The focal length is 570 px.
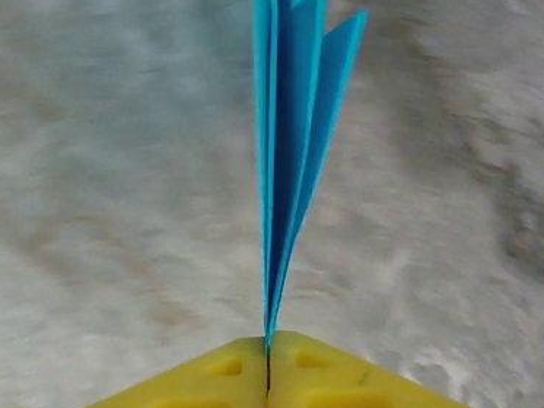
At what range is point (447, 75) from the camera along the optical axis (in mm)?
232

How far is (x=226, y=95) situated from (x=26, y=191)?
0.217 feet

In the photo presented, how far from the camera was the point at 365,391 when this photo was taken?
0.075 metres

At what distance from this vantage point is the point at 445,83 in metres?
0.233

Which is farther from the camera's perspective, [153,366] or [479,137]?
[479,137]

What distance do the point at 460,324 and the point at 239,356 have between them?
21.5 centimetres

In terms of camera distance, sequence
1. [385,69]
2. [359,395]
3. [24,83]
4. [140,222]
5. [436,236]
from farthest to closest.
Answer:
[436,236] → [385,69] → [140,222] → [24,83] → [359,395]

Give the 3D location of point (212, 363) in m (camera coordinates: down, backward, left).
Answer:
(0.022, -0.083, 0.008)

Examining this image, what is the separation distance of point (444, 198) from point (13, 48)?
181 mm

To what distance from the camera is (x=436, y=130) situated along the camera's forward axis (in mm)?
236

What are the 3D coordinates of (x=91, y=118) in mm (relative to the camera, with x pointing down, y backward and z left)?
(-24, -158, 51)

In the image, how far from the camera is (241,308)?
0.668 feet

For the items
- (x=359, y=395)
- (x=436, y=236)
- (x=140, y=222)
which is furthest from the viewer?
(x=436, y=236)

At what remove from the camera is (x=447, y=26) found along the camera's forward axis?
22.6cm

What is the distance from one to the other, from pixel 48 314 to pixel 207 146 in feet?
0.223

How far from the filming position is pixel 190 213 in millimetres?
183

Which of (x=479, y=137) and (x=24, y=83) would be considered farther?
(x=479, y=137)

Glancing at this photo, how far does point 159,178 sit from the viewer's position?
17.4 centimetres

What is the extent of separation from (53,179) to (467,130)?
0.567ft

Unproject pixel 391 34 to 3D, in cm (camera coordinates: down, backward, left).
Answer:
(-6.4, -21.1, -4.5)

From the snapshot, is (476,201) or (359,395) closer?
(359,395)

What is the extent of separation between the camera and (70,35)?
14.9cm
